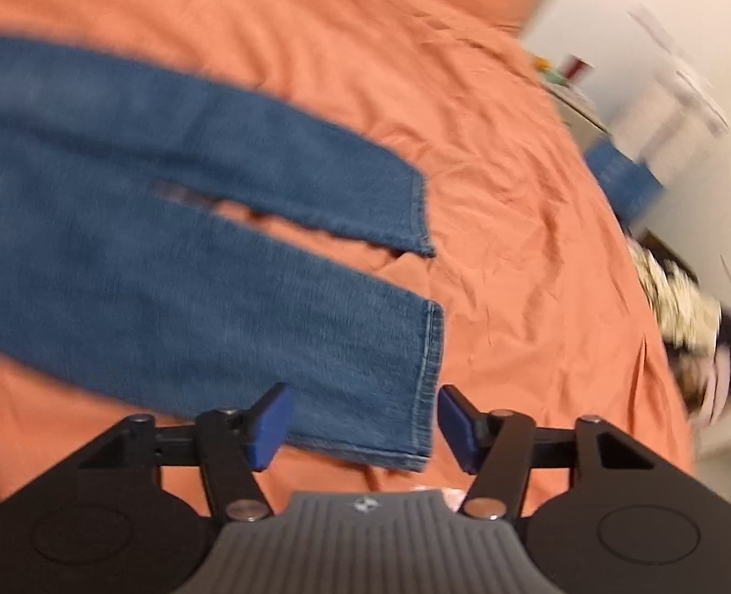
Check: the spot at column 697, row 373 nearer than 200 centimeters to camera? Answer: Yes
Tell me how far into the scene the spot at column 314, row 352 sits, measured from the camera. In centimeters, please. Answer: 29.7 centimeters
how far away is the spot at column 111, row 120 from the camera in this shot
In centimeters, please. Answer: 33.8 centimeters
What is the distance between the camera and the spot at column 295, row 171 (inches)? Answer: 15.9 inches
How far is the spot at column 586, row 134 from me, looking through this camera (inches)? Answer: 55.0 inches
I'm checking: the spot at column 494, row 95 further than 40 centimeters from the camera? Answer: Yes
